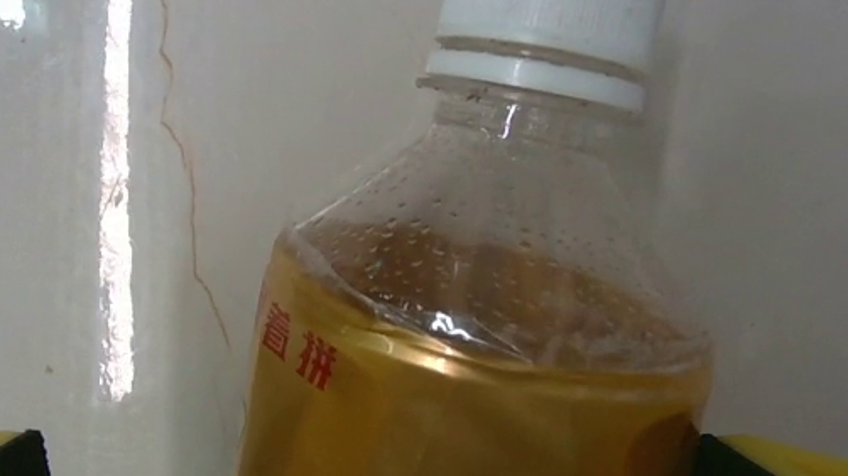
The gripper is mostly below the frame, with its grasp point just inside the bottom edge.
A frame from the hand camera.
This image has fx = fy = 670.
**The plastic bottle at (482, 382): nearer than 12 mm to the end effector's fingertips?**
No

